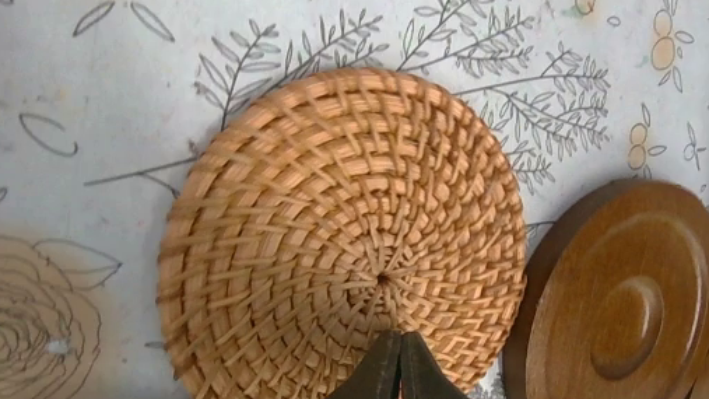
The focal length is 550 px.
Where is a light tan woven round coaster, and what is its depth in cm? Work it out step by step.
Pixel: (353, 210)
Edge pixels: (159, 287), (520, 202)
Apparent size = √((520 - 159)² + (287 - 202)²) = 371 px
Real size ≈ 9.8 cm
Distance = focal length × real size / apparent size = 550 × 9.8 / 371 = 14.5 cm
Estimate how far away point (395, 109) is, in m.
0.133
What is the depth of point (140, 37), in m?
0.109
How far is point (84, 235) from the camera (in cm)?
11.2
